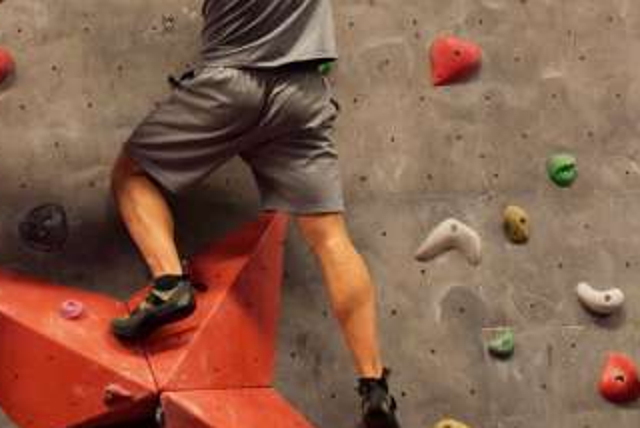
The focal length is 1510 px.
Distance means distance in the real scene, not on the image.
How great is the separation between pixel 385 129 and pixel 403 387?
2.03ft

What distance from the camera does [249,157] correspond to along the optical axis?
3.35m

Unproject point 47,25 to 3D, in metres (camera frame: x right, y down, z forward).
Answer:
(-0.65, -0.45, 3.55)

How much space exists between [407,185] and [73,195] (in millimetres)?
782

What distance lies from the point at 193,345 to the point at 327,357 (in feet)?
1.25

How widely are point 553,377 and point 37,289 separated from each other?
3.87 feet

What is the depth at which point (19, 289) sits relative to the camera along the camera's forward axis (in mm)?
3277

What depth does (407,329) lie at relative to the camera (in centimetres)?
347

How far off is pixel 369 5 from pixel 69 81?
0.76m

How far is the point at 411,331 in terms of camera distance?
3.47 meters

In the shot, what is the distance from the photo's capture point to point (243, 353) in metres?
3.26

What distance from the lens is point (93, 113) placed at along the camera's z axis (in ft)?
11.5

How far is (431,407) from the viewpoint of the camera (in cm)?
342

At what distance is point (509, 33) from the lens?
3.73 m

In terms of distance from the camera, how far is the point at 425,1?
12.2ft

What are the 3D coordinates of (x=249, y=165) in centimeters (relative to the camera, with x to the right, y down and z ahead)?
(-16, -11, 342)

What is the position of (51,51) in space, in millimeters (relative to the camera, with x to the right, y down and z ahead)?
(-635, -386, 3529)

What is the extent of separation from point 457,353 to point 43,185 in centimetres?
102
